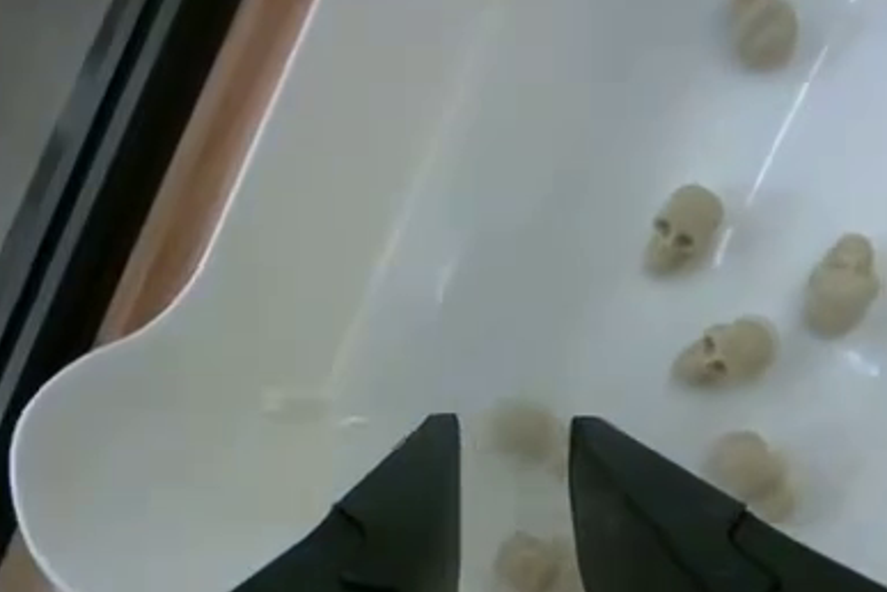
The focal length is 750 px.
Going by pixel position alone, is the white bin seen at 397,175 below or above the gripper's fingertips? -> above
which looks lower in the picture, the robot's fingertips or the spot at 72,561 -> the spot at 72,561
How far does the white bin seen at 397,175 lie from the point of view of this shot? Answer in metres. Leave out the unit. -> 0.178
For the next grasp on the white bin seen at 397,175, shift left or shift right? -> left
